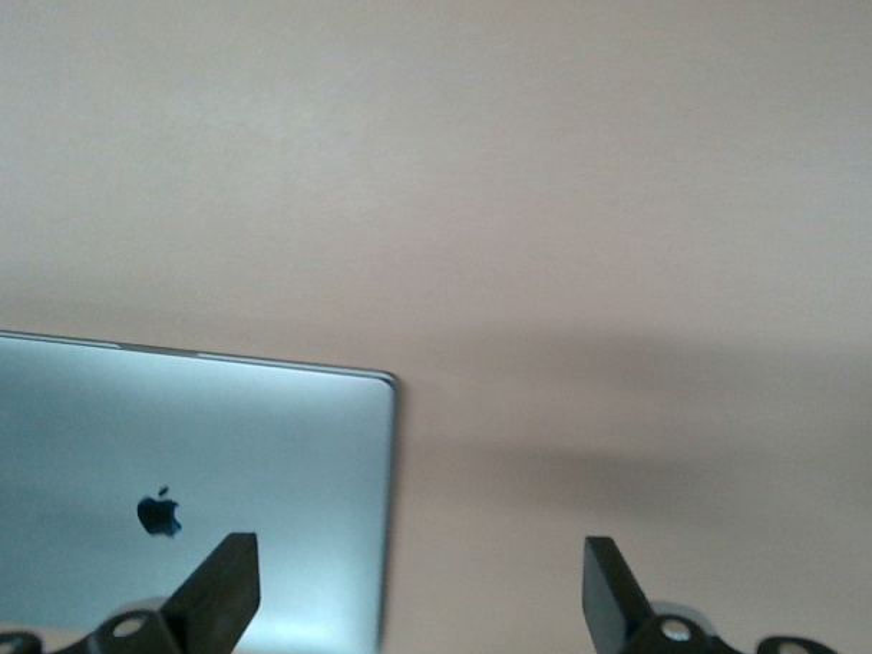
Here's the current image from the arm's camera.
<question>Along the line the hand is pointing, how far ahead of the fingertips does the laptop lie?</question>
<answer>194 millimetres</answer>
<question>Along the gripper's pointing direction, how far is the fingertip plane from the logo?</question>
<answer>197 millimetres</answer>
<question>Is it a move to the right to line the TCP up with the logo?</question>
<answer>no</answer>
